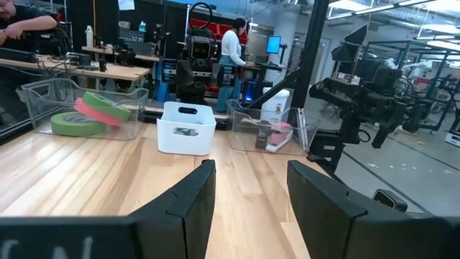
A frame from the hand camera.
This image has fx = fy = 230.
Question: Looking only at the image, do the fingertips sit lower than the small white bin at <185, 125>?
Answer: Yes.

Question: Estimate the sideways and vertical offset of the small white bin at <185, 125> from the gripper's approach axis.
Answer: Move 11.6 centimeters left and 11.2 centimeters down.

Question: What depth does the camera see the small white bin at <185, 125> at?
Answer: Approximately 52.8 centimeters.

